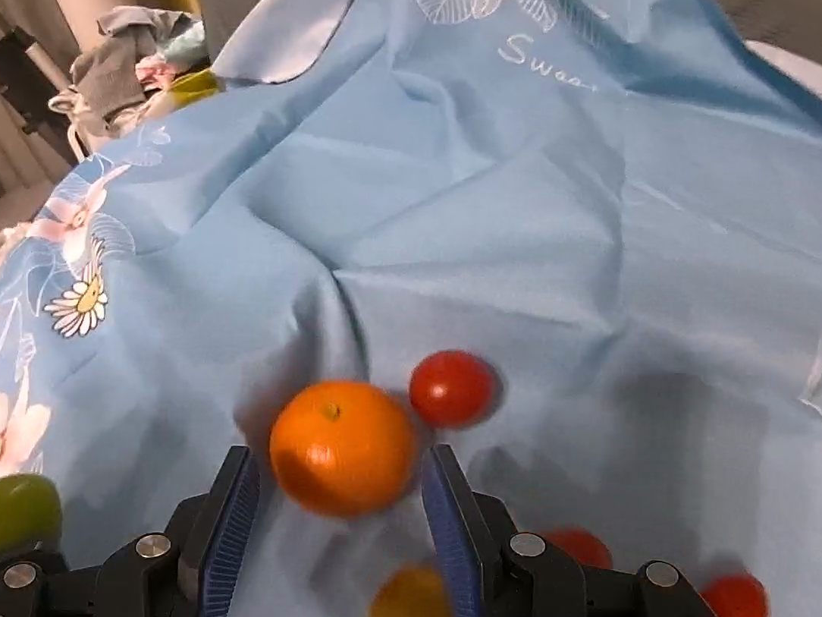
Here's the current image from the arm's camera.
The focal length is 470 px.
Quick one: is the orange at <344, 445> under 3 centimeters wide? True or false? false
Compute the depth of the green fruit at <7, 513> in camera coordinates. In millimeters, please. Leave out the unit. 97
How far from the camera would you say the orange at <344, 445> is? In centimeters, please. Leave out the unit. 13.0
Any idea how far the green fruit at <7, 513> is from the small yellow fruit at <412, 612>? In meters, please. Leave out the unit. 0.114
